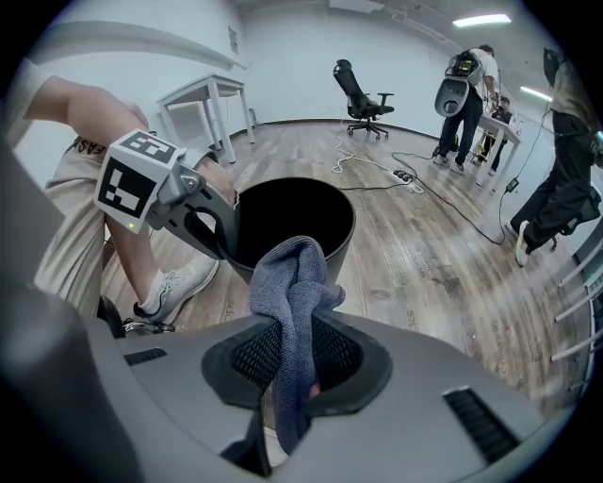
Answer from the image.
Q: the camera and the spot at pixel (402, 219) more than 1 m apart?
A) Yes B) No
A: B
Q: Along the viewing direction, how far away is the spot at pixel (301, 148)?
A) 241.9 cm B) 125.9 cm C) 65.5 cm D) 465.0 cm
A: B
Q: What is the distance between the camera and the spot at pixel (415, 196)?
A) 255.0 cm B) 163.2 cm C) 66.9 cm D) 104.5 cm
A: C
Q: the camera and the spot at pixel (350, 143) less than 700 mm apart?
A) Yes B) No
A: B
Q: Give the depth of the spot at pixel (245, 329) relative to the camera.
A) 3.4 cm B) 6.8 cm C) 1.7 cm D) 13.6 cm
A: B
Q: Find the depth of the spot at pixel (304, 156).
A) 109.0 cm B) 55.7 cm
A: A
